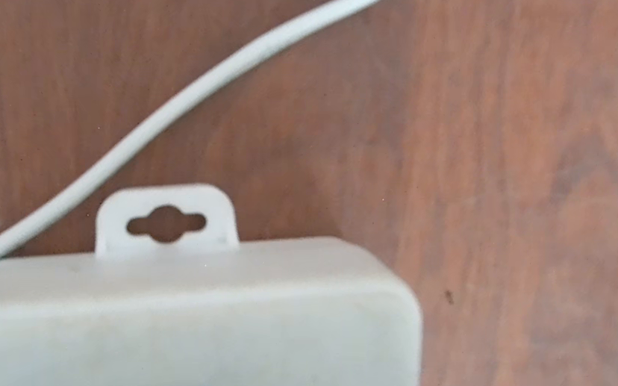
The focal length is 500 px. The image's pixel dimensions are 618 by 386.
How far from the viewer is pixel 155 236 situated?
0.303 ft

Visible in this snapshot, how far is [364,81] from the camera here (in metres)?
0.100

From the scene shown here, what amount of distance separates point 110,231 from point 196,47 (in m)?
0.036

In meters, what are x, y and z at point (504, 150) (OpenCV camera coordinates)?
(0.037, -0.008, 0.111)

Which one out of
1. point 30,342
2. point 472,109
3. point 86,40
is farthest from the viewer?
point 472,109

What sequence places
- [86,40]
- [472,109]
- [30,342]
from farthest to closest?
1. [472,109]
2. [86,40]
3. [30,342]

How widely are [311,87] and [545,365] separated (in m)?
0.078

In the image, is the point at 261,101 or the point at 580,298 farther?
the point at 580,298

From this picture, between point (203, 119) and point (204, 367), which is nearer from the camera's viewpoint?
point (204, 367)

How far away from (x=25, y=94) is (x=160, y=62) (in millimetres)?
26

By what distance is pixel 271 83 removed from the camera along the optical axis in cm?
9.5

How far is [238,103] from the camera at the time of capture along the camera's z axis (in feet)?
0.309

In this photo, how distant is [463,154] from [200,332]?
0.065 metres

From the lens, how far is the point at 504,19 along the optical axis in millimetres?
106

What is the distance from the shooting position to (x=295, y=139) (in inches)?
3.88

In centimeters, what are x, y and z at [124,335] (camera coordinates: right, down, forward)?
(-2.6, 1.9, 6.6)

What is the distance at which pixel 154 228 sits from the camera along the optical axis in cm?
9.2

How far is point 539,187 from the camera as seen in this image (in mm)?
115

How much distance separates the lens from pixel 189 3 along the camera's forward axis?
8.8 cm

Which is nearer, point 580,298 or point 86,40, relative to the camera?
point 86,40

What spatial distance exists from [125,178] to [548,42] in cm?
8.5

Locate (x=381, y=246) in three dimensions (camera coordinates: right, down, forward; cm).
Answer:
(1.3, 1.0, 10.8)
